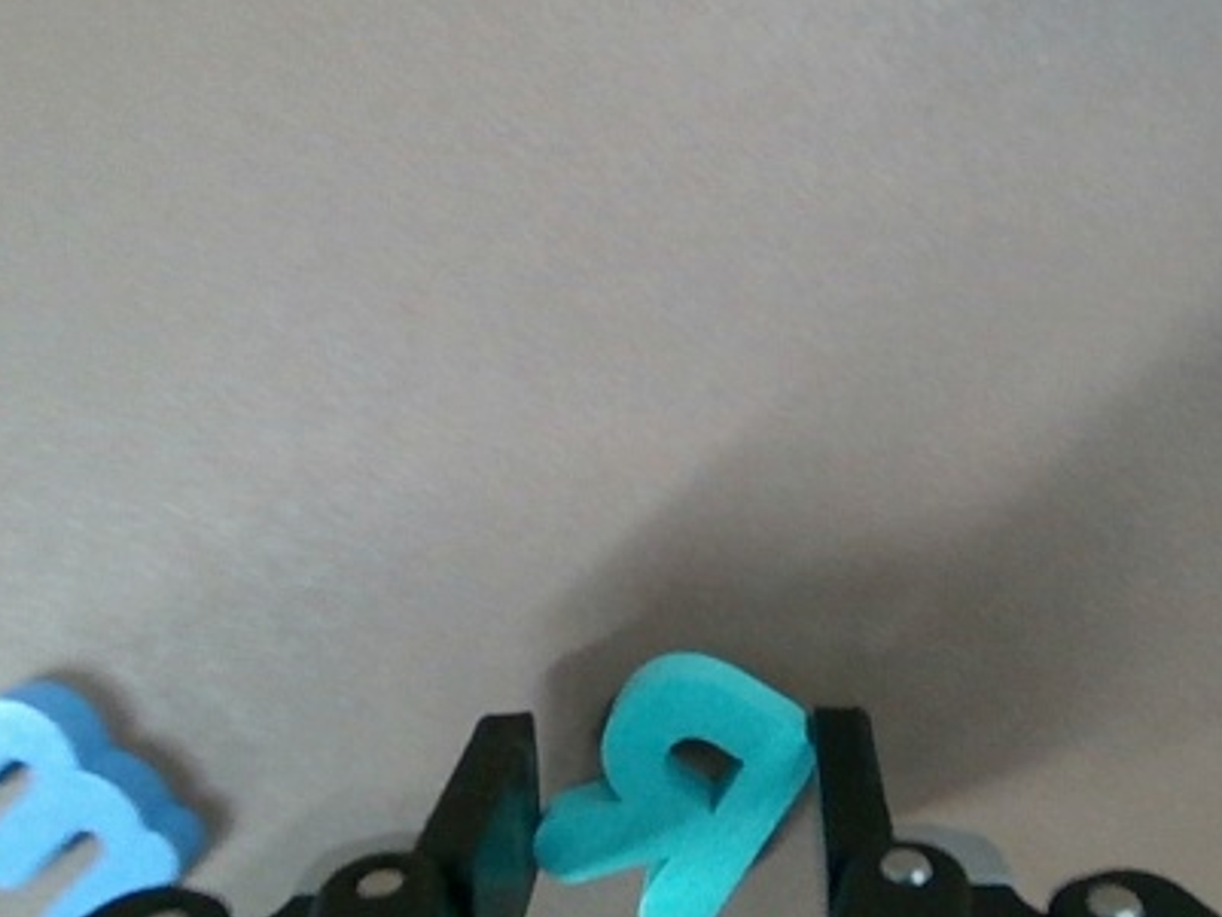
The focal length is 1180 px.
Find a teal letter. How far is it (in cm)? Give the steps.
Location: (674, 793)
Edges: (630, 869), (753, 676)
Size in the image = √((753 - 630)² + (869 - 676)²) = 229 px
Actual size ≈ 3.0 cm
Depth = focal length · actual size / size in the image = 1180 · 3.0 / 229 = 15.5 cm
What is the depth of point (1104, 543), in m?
0.16
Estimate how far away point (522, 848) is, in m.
0.15
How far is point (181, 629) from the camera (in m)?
0.17
